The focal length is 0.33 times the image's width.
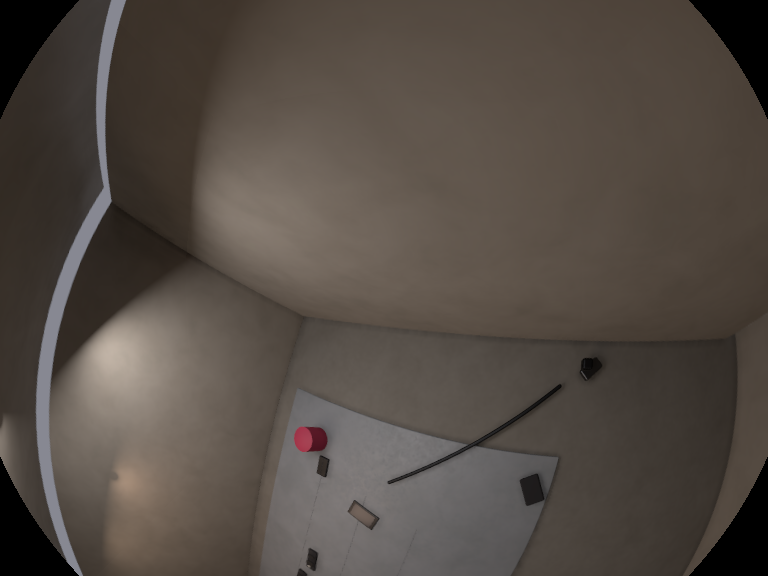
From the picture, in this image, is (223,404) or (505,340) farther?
(223,404)

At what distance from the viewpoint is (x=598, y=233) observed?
51.8 centimetres

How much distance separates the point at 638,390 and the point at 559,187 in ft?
5.466

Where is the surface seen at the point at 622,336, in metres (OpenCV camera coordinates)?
(1.537, 0.313, 1.092)

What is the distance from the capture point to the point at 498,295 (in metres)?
1.066

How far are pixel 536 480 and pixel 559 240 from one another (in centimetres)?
151.2

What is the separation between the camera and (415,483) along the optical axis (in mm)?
1468

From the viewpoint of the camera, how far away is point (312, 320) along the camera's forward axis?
9.087 feet

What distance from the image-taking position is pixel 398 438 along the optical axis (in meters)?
1.705

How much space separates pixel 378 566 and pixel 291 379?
7.000 ft

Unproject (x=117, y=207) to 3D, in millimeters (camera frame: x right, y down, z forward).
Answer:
(-2087, -630, 1106)

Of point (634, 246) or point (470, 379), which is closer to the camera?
point (634, 246)

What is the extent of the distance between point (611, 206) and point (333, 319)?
2.447 meters

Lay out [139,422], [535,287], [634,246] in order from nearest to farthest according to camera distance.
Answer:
[634,246] < [535,287] < [139,422]

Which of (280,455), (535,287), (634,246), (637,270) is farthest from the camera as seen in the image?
(280,455)

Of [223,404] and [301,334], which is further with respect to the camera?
[301,334]

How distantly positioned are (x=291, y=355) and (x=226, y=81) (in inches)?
107.91

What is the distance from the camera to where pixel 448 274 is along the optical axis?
1010 mm

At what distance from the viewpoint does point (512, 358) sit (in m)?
1.581

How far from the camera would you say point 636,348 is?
1.082 m

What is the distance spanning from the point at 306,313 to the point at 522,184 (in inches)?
98.94

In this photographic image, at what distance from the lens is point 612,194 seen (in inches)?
15.37

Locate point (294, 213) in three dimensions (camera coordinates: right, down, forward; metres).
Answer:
(-0.325, -0.271, 0.852)
